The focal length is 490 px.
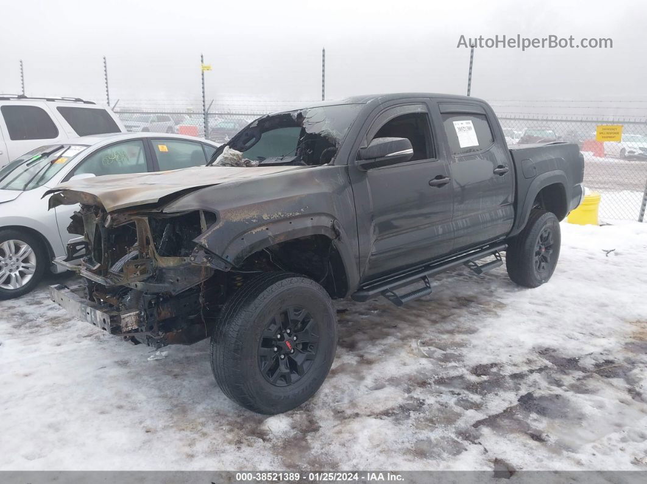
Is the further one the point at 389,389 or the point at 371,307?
the point at 371,307

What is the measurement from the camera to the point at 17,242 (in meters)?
4.82

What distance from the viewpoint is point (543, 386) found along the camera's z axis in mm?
3275

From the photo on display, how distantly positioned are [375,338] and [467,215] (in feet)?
4.30

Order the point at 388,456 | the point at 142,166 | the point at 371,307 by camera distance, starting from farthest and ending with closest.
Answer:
the point at 142,166 → the point at 371,307 → the point at 388,456

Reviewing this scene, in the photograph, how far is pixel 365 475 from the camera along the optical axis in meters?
2.42

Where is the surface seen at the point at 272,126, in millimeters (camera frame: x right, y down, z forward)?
(-441, -986, 4184)

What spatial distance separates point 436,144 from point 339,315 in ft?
5.94

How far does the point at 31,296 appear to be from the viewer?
495 centimetres

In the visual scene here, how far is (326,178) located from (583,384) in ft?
7.29

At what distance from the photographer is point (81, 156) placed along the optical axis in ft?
17.3

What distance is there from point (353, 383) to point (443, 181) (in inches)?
67.8

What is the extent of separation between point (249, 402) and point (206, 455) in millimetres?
353

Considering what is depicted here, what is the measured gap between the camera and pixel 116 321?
2822 mm

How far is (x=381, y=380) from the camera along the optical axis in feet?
11.0

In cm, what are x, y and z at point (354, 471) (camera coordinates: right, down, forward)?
(15, 115, 246)

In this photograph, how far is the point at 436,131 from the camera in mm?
4004

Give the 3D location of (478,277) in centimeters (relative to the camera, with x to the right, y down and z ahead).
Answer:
(184, 43, 580)

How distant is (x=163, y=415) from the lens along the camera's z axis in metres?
2.96

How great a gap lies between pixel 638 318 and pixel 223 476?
4000mm

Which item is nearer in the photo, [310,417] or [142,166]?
[310,417]

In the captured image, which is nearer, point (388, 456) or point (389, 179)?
point (388, 456)

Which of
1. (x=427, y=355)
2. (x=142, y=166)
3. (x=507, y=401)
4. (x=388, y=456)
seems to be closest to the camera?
(x=388, y=456)
